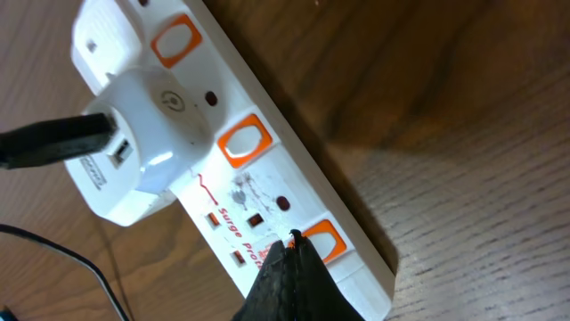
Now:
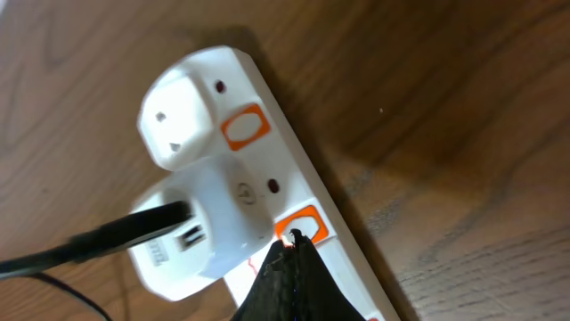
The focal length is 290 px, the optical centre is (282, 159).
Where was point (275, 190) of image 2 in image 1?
[213, 103]
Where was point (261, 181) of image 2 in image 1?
[197, 94]
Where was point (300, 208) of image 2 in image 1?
[241, 118]
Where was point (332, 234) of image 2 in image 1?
[276, 141]
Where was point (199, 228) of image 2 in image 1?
[127, 143]
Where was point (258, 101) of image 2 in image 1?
[186, 10]
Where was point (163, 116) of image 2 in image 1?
[94, 45]
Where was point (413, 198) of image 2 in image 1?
[358, 94]
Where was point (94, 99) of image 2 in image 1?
[38, 50]
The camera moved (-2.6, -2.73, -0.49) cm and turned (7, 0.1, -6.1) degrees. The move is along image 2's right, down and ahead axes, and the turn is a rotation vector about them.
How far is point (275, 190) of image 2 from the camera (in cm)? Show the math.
Match in image 1: (213, 103)
Lens distortion: small
Without the rotation = (213, 103) rotated by (-7, -0.1, 6.1) degrees = (218, 132)
Disparity in y = 132 - 190 = -58 px
Pixels from centre = 132 - 159 = -27 px
Depth = (focal length · move down - pixels from centre · move ahead) / disparity = (290 · (-2.73) - (-27) · (-0.49)) / (-58) = (-791.7 - 13.23) / (-58) = -804.93 / (-58) = 13.9 cm
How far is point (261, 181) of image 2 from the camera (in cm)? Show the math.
Match in image 1: (197, 94)
Lens distortion: small
Without the rotation = (197, 94) rotated by (-7, -0.1, 6.1) degrees = (204, 122)
Disparity in y = 122 - 181 = -59 px
Pixels from centre = 122 - 159 = -37 px
Depth = (focal length · move down - pixels from centre · move ahead) / disparity = (290 · (-2.73) - (-37) · (-0.49)) / (-59) = (-791.7 - 18.13) / (-59) = -809.83 / (-59) = 13.7 cm
